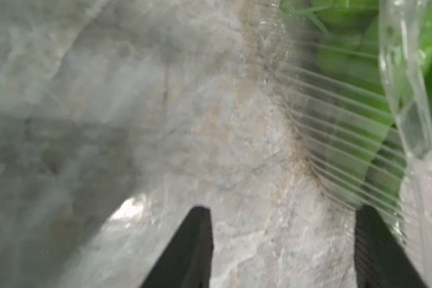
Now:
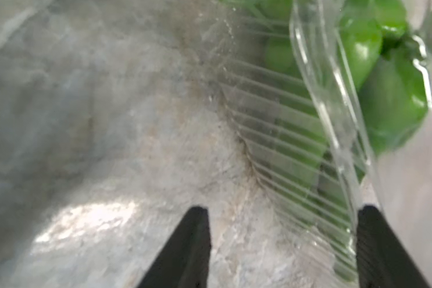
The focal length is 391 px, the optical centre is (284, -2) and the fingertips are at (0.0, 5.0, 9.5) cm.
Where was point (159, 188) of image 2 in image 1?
[218, 166]
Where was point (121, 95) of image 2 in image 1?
[191, 72]
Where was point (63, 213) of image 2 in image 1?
[138, 181]
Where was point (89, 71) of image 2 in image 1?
[166, 46]
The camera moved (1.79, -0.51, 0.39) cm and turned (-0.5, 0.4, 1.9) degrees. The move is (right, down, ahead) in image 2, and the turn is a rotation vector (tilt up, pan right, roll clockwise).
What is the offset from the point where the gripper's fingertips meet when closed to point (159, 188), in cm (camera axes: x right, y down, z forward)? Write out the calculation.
Same point in image 1: (218, 166)
Lens distortion: small
Without the rotation = (218, 166) rotated by (0.5, -0.4, -1.9) degrees = (221, 164)
Parallax in x = 221 - 159 = 62 px
Pixels from centre = 221 - 284 = -63 px
Depth = (focal length * move right - pixels from centre * move ahead) / parallax = (391 * 1.79 - (-63) * 0.39) / 62 = (699.89 - (-24.57)) / 62 = 724.46 / 62 = 11.7 cm
Right of the camera ≈ -3.8 cm
Down from the camera ≈ 5.3 cm
Offset = (right, down, depth) - fingertips = (-3.8, 5.3, 11.7) - (0.0, 5.0, 9.5) = (-3.8, 0.3, 2.2) cm
Would closing now pinch that exact spot? no
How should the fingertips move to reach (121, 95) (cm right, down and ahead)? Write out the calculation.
Same point in image 1: (191, 72)
Lens distortion: small
Without the rotation = (191, 72) rotated by (0.5, -0.4, -1.9) degrees = (191, 72)
Parallax in x = 191 - 121 = 70 px
Pixels from centre = 191 - 284 = -93 px
Depth = (focal length * move right - pixels from centre * move ahead) / parallax = (391 * 1.79 - (-93) * 0.39) / 70 = (699.89 - (-36.27)) / 70 = 736.16 / 70 = 10.5 cm
Right of the camera ≈ -4.4 cm
Down from the camera ≈ 2.4 cm
Offset = (right, down, depth) - fingertips = (-4.4, 2.4, 10.5) - (0.0, 5.0, 9.5) = (-4.4, -2.6, 1.0) cm
Would closing now pinch that exact spot? no
